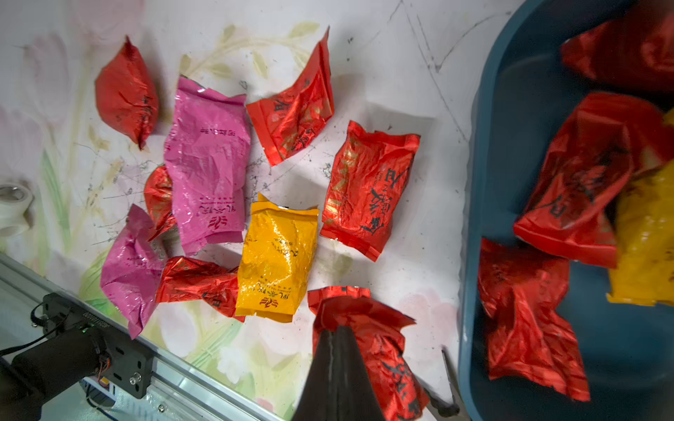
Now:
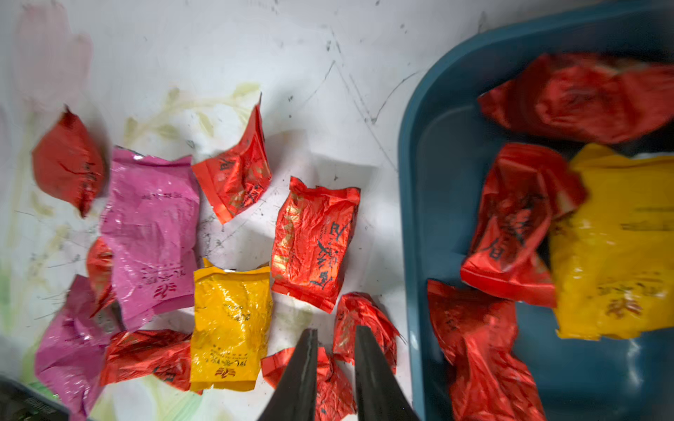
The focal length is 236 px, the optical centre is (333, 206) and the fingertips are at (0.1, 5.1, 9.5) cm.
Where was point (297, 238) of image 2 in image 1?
[351, 183]
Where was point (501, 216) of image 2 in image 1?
[569, 173]
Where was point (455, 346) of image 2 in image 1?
[499, 298]
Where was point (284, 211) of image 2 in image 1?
[341, 155]
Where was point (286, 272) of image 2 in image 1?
[338, 216]
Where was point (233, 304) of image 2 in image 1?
[284, 240]
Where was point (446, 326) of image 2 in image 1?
[493, 278]
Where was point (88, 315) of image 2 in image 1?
[147, 239]
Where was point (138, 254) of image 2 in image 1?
[196, 184]
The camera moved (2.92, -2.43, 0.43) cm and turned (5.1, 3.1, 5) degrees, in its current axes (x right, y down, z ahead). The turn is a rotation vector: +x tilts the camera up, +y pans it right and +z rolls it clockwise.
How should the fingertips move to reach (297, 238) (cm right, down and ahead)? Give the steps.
Match in image 1: (351, 183)
Lens distortion: small
With the camera's turn undone = (351, 183) rotated by (-5.1, -3.1, -5) degrees = (337, 203)
Parallax in x = 337 − 297 = 40 px
Pixels from centre = 337 − 333 = 4 px
Depth = (focal length × move right − pixels from centre × move ahead) ÷ parallax = (236 × 2.92 − 4 × 0.43) ÷ 40 = (689.12 − 1.72) ÷ 40 = 687.4 ÷ 40 = 17.2 cm
Right of the camera = (x − centre x) × depth ÷ focal length = (297 − 333) × 17.2 ÷ 236 = -2.6 cm
Down from the camera = (y − centre y) × depth ÷ focal length = (238 − 206) × 17.2 ÷ 236 = 2.3 cm
Offset = (right, down, depth) − fingertips = (-2.6, 2.3, 17.2) − (0.1, 5.1, 9.5) = (-2.7, -2.8, 7.7) cm
Between the fingers? no
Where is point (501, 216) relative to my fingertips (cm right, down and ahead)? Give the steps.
Match in image 1: (569, 173)
Lens distortion: small
With the camera's turn undone = (569, 173) rotated by (-5.1, -3.1, -5) degrees = (540, 177)
Parallax in x = 540 − 501 = 39 px
Pixels from centre = 540 − 333 = 207 px
Depth = (focal length × move right − pixels from centre × move ahead) ÷ parallax = (236 × 2.92 − 207 × 0.43) ÷ 39 = (689.12 − 89.01) ÷ 39 = 600.11 ÷ 39 = 15.4 cm
Right of the camera = (x − centre x) × depth ÷ focal length = (501 − 333) × 15.4 ÷ 236 = 11.0 cm
Down from the camera = (y − centre y) × depth ÷ focal length = (216 − 206) × 15.4 ÷ 236 = 0.7 cm
Offset = (right, down, depth) − fingertips = (11.0, 0.7, 15.4) − (0.1, 5.1, 9.5) = (10.9, -4.4, 5.9) cm
Between the fingers? no
